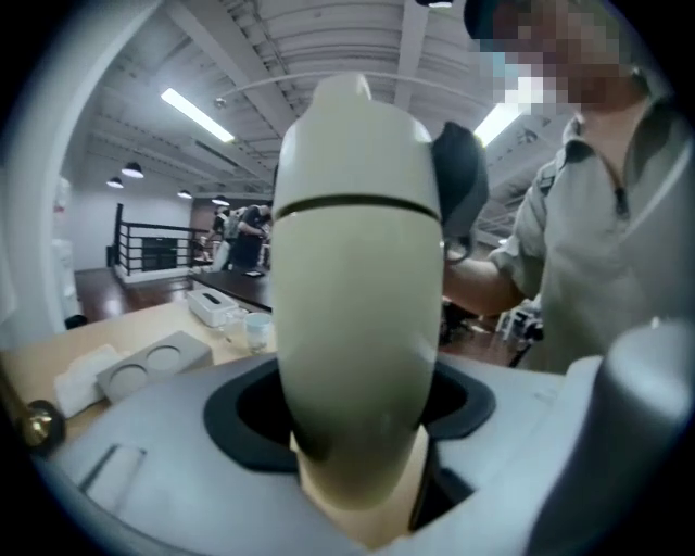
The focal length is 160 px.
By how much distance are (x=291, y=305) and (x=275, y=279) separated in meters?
0.015

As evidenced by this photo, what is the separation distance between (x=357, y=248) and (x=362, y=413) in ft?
0.214

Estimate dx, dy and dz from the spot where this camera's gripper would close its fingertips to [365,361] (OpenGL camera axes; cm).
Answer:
(-0.2, 2.4, 5.8)

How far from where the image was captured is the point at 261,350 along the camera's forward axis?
0.378m

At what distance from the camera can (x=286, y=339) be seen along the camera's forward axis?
0.209 feet

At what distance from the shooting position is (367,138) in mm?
49

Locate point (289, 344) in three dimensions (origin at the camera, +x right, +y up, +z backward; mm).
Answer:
(-24, -29, -62)

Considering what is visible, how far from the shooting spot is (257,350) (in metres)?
0.374

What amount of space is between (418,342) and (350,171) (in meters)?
0.068

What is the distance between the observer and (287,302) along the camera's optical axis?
0.200 feet

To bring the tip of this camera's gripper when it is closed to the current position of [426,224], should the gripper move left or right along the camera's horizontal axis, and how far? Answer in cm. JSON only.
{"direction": "right", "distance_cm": 2.1}

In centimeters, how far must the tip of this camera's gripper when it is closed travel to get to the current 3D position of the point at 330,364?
6.2

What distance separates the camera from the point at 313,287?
2.11 inches

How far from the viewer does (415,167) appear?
5.4 centimetres

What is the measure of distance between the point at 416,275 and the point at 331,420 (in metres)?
0.072

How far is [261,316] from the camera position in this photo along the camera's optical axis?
41.6 centimetres

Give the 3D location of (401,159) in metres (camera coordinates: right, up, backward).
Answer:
(0.020, 0.043, -0.052)

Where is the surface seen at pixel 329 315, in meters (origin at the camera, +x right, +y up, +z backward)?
(-0.006, -0.014, -0.052)

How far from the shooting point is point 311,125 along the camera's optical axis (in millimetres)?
53

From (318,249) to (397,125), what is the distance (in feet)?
0.193

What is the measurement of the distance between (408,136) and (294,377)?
4.42 inches
